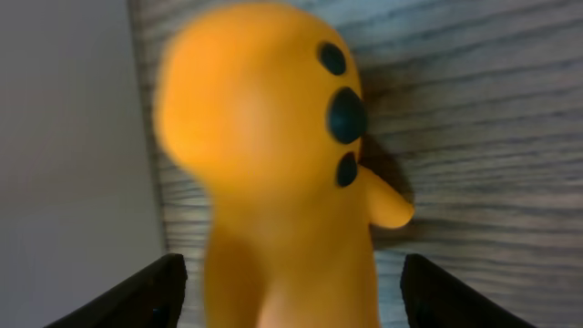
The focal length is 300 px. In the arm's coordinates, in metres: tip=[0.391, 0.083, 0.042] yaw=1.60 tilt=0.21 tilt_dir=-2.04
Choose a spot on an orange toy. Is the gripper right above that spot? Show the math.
Orange toy: pixel (260, 114)
Going straight down, the gripper lands at: (288, 271)
Gap right in the picture ≈ -0.004 m
Gap up in the picture ≈ 0.052 m
Picture right, in the arm's axes = (cos(yaw), sin(yaw)) = (cos(1.60), sin(1.60)) = (-0.029, 1.000)
Picture up, in the arm's axes = (-sin(yaw), cos(yaw)) = (-1.000, -0.029)
Move = gap right × picture right + gap up × picture up = -0.004 × (-0.029, 1.000) + 0.052 × (-1.000, -0.029) = (-0.052, -0.006) m
Goal = tip + move = (0.391, 0.083) + (-0.052, -0.006) = (0.339, 0.077) m
Distance to move = √((-0.052)² + (-0.006)²) = 0.052 m
Lined up (within 0.02 m)? 0.052 ≥ 0.02, so no
